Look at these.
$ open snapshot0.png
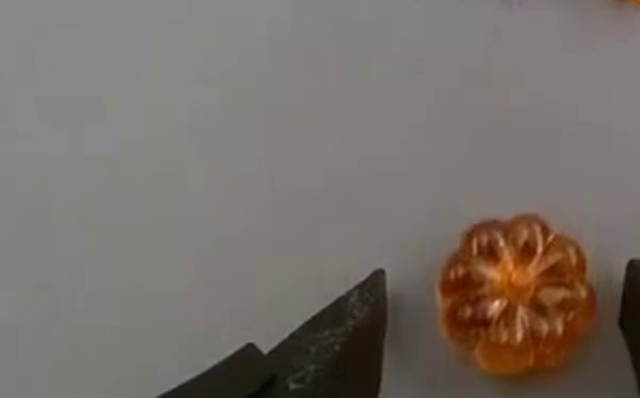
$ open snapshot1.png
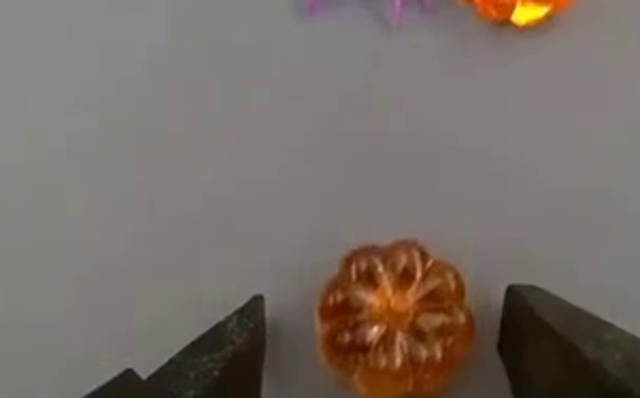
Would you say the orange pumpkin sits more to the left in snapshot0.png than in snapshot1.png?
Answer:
No.
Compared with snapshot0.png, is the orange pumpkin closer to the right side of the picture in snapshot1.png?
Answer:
No.
